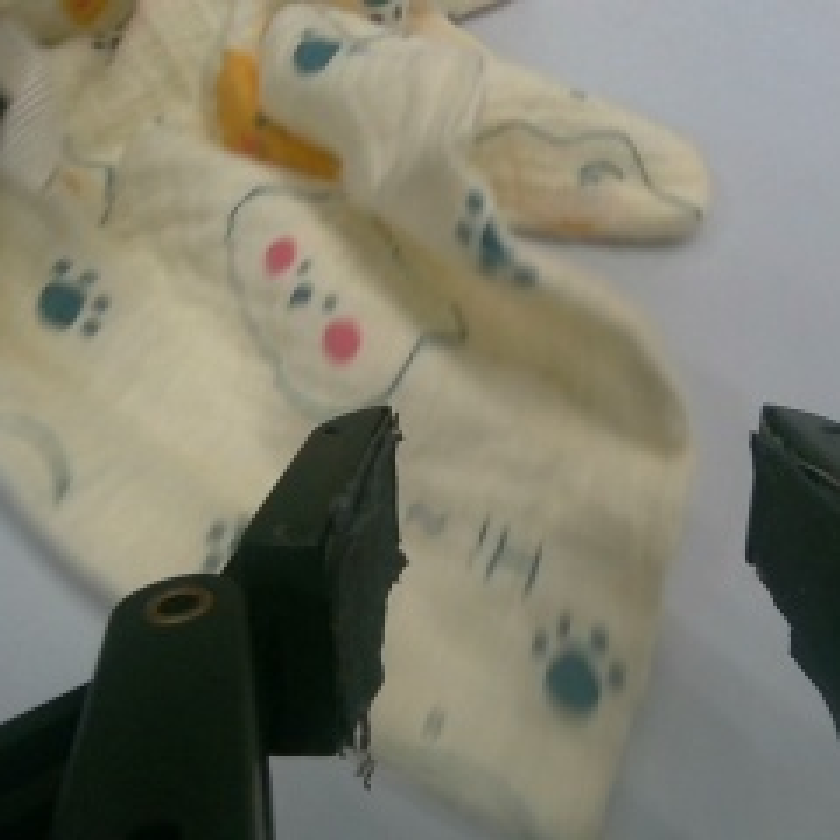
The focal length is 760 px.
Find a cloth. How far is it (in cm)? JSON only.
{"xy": [169, 295], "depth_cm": 18.0}
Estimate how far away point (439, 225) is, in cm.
17.7
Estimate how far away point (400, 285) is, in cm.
17.8
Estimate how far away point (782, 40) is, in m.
0.23
